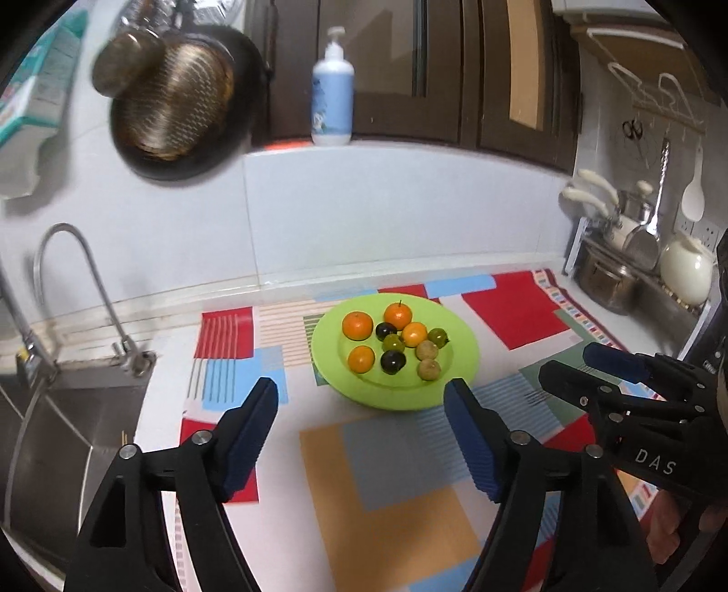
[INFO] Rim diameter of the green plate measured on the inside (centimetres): 19.5
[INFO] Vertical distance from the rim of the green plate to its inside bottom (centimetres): 1.4
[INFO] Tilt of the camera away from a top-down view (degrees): 57
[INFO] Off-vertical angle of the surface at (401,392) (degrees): 71
